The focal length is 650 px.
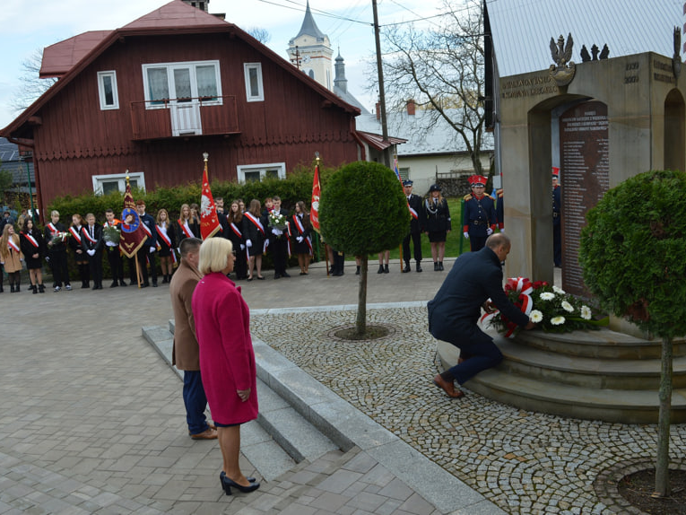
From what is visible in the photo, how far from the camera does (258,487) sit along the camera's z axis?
5642mm

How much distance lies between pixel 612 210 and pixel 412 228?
11.7 m

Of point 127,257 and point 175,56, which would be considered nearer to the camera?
point 127,257

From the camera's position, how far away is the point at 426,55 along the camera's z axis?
34408 millimetres

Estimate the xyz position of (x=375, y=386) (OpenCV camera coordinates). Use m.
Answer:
(0.37, 1.48, 7.54)

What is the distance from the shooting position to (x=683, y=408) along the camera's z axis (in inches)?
227

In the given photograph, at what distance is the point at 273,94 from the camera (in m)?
23.6

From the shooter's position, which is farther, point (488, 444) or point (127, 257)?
point (127, 257)

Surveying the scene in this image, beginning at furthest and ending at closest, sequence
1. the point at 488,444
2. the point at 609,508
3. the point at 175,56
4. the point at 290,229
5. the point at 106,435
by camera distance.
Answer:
the point at 175,56, the point at 290,229, the point at 106,435, the point at 488,444, the point at 609,508

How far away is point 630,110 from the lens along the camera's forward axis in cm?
663

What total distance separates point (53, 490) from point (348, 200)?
212 inches

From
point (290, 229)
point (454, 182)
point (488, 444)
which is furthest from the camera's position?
point (454, 182)

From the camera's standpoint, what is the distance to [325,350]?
30.3 feet

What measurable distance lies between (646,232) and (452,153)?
1911 inches

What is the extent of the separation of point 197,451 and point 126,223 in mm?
11543

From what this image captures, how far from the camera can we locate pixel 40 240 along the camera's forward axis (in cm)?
1760

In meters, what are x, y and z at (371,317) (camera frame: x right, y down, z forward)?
(0.49, 1.02, 11.19)

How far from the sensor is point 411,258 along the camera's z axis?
1875 cm

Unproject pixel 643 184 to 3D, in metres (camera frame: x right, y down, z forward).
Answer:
(2.07, -0.50, 4.50)

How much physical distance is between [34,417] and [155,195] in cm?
1171

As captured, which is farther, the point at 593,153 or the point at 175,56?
the point at 175,56

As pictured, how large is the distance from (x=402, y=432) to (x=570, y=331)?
220 centimetres

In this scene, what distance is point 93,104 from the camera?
23.4 metres
